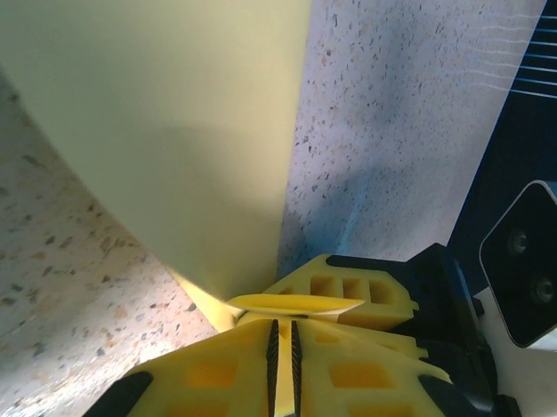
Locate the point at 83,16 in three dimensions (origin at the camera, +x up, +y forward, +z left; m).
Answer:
(0.035, 0.062, 0.035)

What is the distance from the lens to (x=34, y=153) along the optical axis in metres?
0.064

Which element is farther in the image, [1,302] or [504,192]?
[504,192]

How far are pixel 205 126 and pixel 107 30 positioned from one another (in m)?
0.033

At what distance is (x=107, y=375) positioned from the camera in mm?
98

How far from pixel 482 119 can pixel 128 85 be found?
17.50 inches

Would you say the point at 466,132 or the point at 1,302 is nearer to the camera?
the point at 1,302

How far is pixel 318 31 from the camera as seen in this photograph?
0.379 ft

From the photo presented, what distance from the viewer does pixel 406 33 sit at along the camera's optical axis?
16.7 centimetres

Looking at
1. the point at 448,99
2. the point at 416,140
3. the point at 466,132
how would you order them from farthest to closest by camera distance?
the point at 466,132
the point at 448,99
the point at 416,140

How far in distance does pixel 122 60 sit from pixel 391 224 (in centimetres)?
23.3

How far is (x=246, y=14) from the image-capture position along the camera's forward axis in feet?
0.297

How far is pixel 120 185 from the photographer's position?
80 millimetres

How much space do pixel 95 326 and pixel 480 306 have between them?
142mm

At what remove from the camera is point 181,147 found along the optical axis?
9.0 centimetres

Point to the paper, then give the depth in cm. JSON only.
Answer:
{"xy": [174, 130], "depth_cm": 8.6}

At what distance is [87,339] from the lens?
8.8 cm

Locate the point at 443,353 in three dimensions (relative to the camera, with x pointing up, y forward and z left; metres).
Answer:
(-0.051, 0.120, -0.058)
